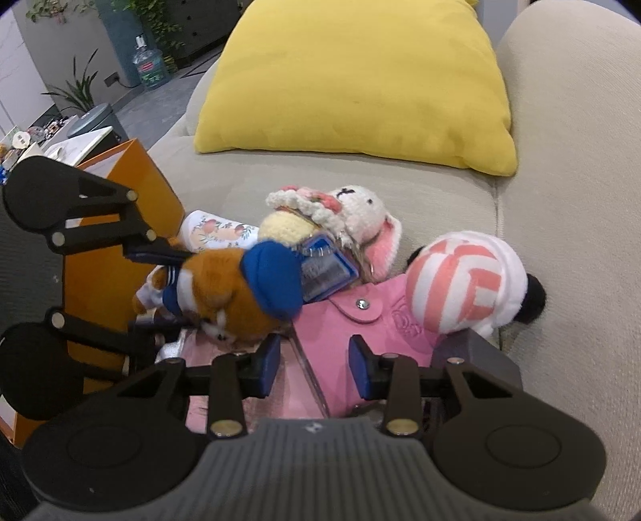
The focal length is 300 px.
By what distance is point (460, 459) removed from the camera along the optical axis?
0.146 feet

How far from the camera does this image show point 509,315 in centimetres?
15.7

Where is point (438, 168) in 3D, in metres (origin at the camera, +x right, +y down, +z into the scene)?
(0.138, -0.123, 0.316)

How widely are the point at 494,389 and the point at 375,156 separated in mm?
318

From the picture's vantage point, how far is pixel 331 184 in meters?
0.318

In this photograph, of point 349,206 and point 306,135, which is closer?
point 349,206

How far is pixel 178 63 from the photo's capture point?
2.116m

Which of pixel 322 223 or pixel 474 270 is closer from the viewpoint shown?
pixel 474 270

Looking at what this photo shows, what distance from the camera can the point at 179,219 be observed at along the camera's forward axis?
310 millimetres

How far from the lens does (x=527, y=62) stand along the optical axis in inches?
9.66

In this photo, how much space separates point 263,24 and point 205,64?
97.71 inches

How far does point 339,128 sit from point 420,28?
0.181 m

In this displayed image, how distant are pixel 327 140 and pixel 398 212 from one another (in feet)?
0.398

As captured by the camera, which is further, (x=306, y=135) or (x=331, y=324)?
(x=306, y=135)

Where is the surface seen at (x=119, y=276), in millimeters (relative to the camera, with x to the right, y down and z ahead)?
(-172, 4, 210)

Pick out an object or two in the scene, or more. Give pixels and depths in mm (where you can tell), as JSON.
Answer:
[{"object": "orange paper bag", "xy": [100, 284], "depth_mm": 186}, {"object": "crocheted bunny", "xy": [353, 213], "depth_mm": 206}, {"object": "grey block", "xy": [477, 357]}, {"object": "blue key tag", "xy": [325, 269], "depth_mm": 181}, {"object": "pink pouch", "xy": [349, 321], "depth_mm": 187}, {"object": "yellow cushion", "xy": [361, 80], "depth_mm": 279}]

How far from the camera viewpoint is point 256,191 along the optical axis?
1.080 feet

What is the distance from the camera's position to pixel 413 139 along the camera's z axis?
290 millimetres
